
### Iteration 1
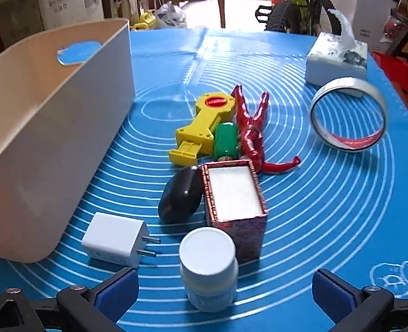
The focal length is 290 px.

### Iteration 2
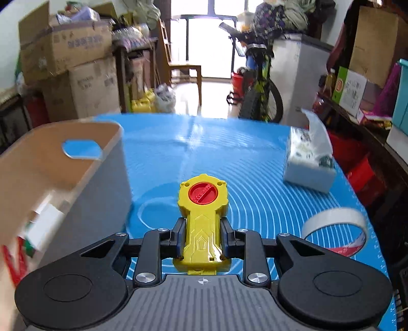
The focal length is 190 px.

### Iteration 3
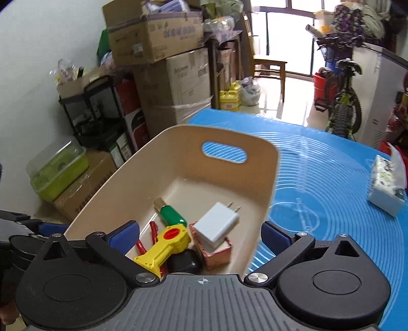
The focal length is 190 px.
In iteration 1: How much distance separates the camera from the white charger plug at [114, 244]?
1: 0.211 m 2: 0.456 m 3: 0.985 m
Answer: 1
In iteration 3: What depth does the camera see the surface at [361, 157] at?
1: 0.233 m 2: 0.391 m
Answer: 2
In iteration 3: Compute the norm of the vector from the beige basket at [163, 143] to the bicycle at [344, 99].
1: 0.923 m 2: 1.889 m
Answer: 1
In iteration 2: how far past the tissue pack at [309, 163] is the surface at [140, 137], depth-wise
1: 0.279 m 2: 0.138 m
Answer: 2
